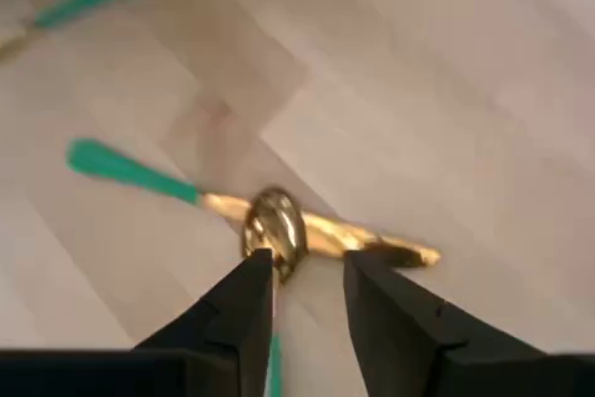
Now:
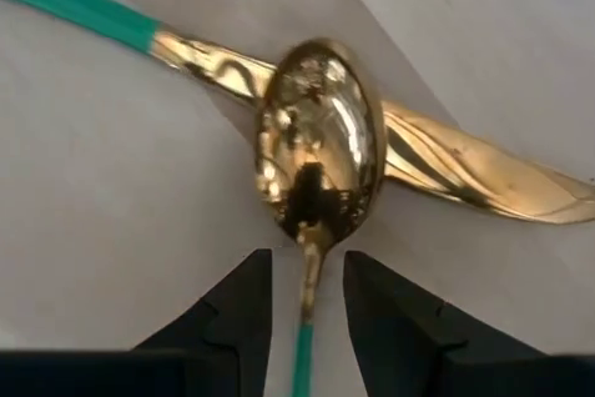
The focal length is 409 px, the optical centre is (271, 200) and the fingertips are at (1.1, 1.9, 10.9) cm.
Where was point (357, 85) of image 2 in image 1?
[292, 205]
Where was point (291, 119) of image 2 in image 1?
[262, 227]
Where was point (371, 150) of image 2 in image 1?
[294, 238]
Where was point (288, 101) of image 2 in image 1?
[261, 217]
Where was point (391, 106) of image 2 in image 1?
[310, 215]
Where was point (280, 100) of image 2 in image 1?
[254, 220]
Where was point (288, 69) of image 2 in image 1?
[260, 201]
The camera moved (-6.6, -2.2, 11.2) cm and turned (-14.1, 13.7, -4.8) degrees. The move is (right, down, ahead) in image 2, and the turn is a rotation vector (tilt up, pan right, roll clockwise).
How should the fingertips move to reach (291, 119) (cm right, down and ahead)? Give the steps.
In image 1: (262, 227)
Lens distortion: small
With the camera's turn undone = (262, 227) rotated by (14.1, -13.7, 4.8) degrees = (162, 119)
Shift in x = 162 − 291 = -129 px
Pixels from centre = 162 − 271 = -109 px
Depth = (focal length × move right − pixels from centre × move ahead) / shift = (409 × (-6.6) − (-109) × 11.2) / (-129) = (-2699.4 − (-1220.8)) / (-129) = -1478.6 / (-129) = 11.5 cm
Right of the camera = (x − centre x) × depth / focal length = (291 − 271) × 11.5 / 409 = 0.6 cm
Down from the camera = (y − centre y) × depth / focal length = (119 − 200) × 11.5 / 409 = -2.3 cm
From the fingertips = (right, down, depth) − fingertips = (0.6, -2.3, 11.5) − (1.1, 1.9, 10.9) = (-0.5, -4.2, 0.6) cm
If I closed now, would that point be between the fingertips? no
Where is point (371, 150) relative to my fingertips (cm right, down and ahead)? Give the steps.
In image 1: (294, 238)
Lens distortion: small
With the camera's turn undone = (294, 238) rotated by (14.1, -13.7, 4.8) degrees = (196, 134)
Shift in x = 196 − 371 = -175 px
Pixels from centre = 196 − 271 = -75 px
Depth = (focal length × move right − pixels from centre × move ahead) / shift = (409 × (-6.6) − (-75) × 11.2) / (-175) = (-2699.4 − (-840)) / (-175) = -1859.4 / (-175) = 10.6 cm
Right of the camera = (x − centre x) × depth / focal length = (371 − 271) × 10.6 / 409 = 2.6 cm
Down from the camera = (y − centre y) × depth / focal length = (150 − 200) × 10.6 / 409 = -1.3 cm
From the fingertips = (right, down, depth) − fingertips = (2.6, -1.3, 10.6) − (1.1, 1.9, 10.9) = (1.5, -3.2, -0.3) cm
If I closed now, would that point be between the fingertips? no
